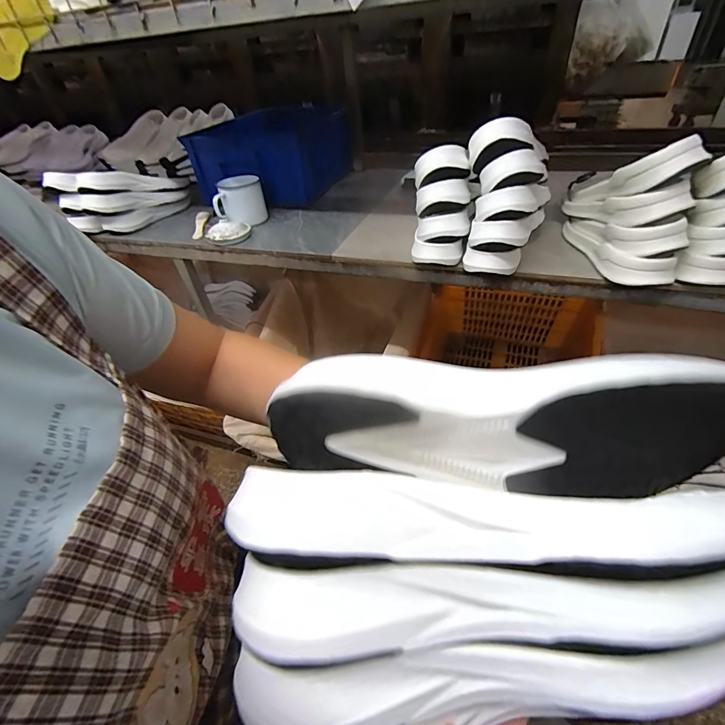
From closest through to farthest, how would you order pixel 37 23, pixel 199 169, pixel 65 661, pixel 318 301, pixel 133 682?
1. pixel 65 661
2. pixel 133 682
3. pixel 37 23
4. pixel 199 169
5. pixel 318 301

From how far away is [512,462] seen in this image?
237 mm

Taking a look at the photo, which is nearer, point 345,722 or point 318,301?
point 345,722

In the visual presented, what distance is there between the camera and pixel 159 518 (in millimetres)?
212

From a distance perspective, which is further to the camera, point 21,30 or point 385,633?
point 21,30

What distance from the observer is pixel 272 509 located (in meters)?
0.197

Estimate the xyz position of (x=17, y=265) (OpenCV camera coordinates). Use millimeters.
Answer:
(-174, -49, 189)

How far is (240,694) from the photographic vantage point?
0.674 ft

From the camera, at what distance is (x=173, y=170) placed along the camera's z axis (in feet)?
3.916

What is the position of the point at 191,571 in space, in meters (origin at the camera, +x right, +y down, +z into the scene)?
(-0.119, 0.145, 0.261)

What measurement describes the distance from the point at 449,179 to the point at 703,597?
593 mm

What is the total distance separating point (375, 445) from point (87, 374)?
0.168 m

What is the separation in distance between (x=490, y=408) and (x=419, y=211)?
0.521 metres

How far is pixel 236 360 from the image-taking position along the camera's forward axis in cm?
35.8

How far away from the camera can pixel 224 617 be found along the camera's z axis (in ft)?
0.959

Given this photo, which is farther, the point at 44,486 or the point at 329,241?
the point at 329,241

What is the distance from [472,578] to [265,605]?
0.352ft

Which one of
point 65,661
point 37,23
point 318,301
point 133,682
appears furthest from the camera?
point 318,301

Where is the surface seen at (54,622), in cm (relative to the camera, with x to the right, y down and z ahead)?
(-12.8, 10.8, 15.6)

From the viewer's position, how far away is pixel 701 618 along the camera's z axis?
6.37 inches

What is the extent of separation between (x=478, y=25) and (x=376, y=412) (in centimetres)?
216.1

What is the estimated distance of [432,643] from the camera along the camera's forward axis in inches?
7.43

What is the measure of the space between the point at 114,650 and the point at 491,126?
685 millimetres
